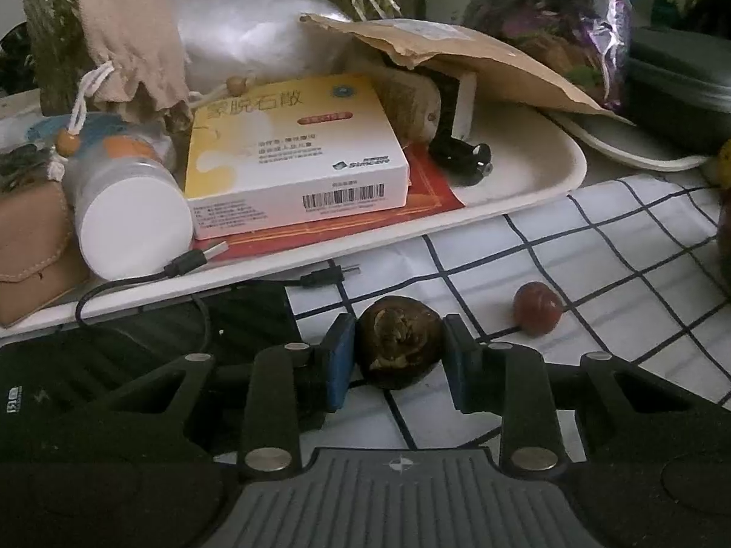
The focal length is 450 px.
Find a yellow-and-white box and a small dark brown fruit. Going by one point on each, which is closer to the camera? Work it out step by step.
Yellow-and-white box: at (295, 157), depth ≈ 21.4 cm
Small dark brown fruit: at (400, 349), depth ≈ 13.7 cm
Compare the depths: 13.7 < 21.4
Closer: small dark brown fruit
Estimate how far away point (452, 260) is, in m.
0.210
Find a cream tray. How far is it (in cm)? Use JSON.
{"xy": [531, 177], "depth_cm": 25.7}
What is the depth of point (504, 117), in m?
0.305
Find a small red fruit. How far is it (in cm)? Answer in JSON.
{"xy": [536, 308], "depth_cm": 17.5}
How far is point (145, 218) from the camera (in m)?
0.167
